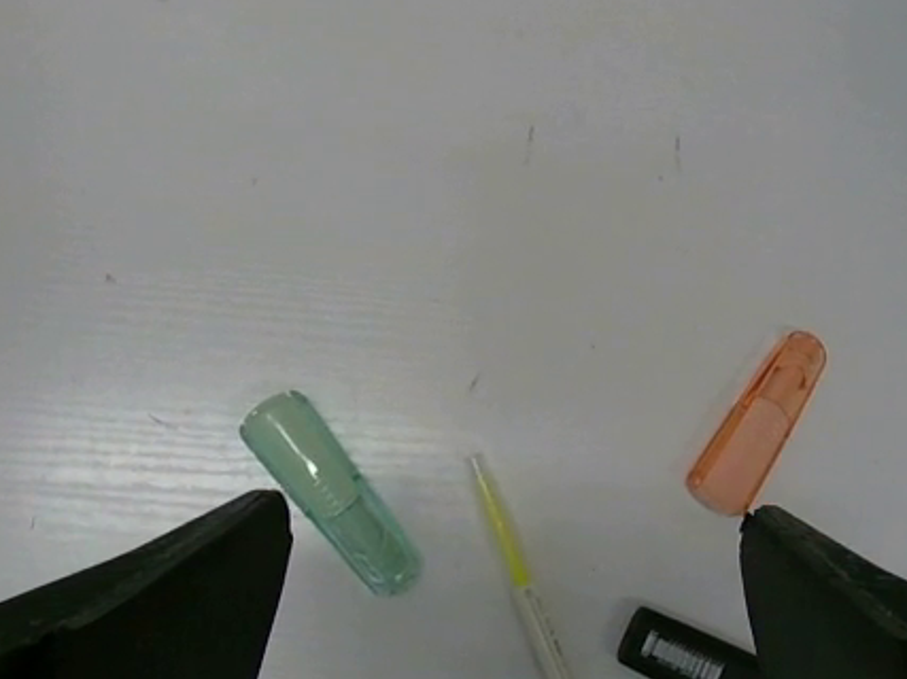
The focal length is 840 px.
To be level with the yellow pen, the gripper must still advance 66 millimeters.
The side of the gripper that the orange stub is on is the right.
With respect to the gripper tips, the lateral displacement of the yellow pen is 1 millimeter to the right.
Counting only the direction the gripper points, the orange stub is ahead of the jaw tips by 117 millimeters.
